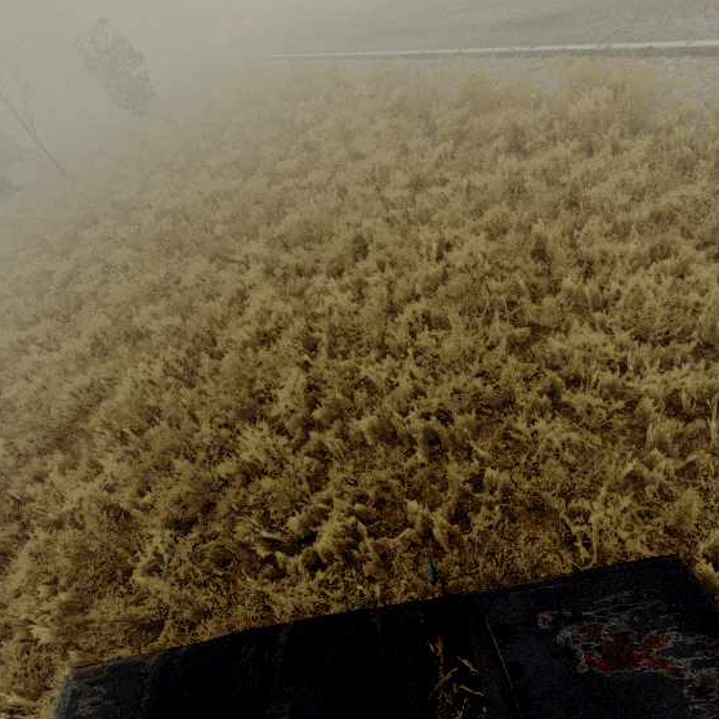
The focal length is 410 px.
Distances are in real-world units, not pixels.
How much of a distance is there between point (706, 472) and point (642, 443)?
0.45 meters

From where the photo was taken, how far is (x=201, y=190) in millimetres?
10726

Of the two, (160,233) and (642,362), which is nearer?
(642,362)

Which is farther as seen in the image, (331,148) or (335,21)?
(335,21)

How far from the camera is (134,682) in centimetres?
281

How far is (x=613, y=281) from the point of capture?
14.3 feet

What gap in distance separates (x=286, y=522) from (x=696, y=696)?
126 inches

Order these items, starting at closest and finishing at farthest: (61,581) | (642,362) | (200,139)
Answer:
(642,362) < (61,581) < (200,139)

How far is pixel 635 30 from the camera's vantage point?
27.7 ft

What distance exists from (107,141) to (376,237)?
2477 cm

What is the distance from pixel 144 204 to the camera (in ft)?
40.9

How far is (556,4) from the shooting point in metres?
11.5

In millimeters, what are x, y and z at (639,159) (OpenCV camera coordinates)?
(3832, -2744, 5484)

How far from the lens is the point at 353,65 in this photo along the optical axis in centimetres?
1646

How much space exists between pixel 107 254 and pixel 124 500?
8.48 metres

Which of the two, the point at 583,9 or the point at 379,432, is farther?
the point at 583,9

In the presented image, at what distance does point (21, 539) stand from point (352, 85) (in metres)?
15.5

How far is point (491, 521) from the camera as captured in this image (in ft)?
10.5

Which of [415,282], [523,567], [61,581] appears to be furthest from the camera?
[415,282]

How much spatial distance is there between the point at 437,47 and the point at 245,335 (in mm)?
13006

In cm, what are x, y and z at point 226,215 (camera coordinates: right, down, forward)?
(-303, -329, 935)

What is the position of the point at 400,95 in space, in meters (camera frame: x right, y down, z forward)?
(1.06, -6.84, 10.45)

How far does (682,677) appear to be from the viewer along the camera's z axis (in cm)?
192
